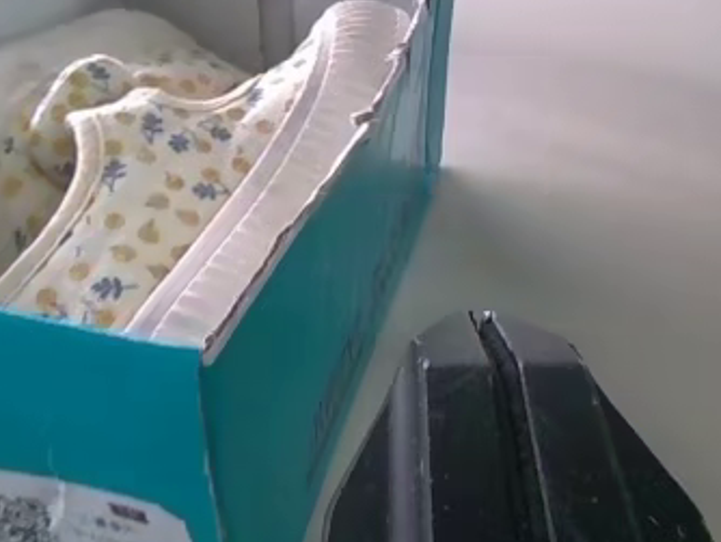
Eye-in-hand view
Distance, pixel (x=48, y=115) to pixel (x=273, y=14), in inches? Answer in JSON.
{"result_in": 4.4}
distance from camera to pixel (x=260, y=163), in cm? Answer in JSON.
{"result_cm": 19.0}
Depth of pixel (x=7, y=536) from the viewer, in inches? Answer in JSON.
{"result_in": 6.5}
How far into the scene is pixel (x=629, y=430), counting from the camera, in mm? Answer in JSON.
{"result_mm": 69}
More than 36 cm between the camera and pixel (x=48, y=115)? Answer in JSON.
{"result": false}
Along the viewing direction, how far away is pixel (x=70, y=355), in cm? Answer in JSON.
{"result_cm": 12.3}
